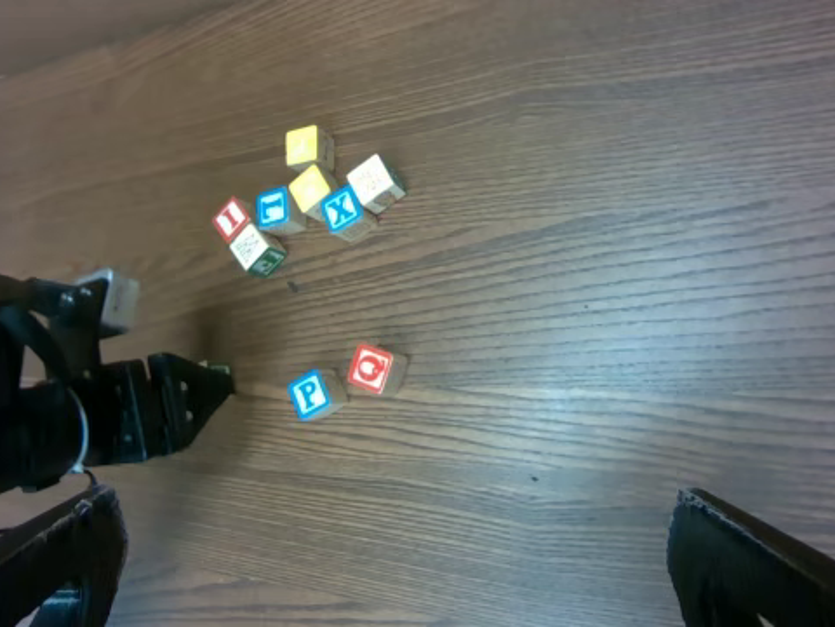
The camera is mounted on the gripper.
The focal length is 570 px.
Q: Turning the image 90 degrees counterclockwise, in which half would the cube @ <256, 249> land, top or bottom?
A: Bottom
Q: Pushed sideways the long way to the frame's border, which border does the cube @ <256, 249> hit, left or right?
A: Right
Q: If you push the block @ <319, 397> sideways from its left side, as seen from the camera, does it move away from the gripper or toward the gripper?
A: Toward the gripper
Q: If you crop this photo a little at a time from the top edge, which of the block @ <319, 397> or the cube @ <256, 249> gets cut off first?
A: The cube
